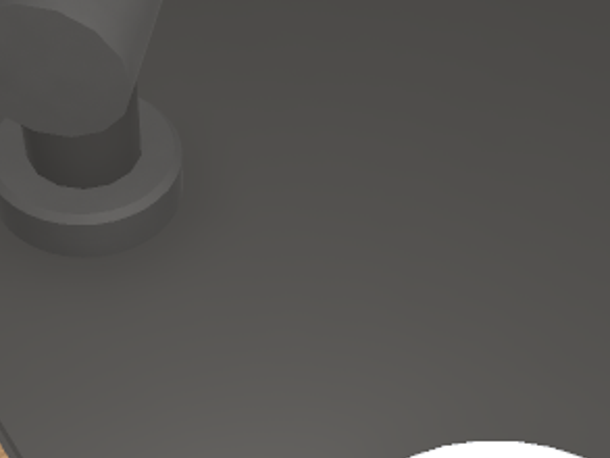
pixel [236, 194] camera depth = 27.1 inches
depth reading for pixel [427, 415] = 23.6 inches
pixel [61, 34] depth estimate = 21.2 inches
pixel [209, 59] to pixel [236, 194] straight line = 4.5 inches
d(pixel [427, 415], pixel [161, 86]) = 10.9 inches
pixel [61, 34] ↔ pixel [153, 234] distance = 5.9 inches
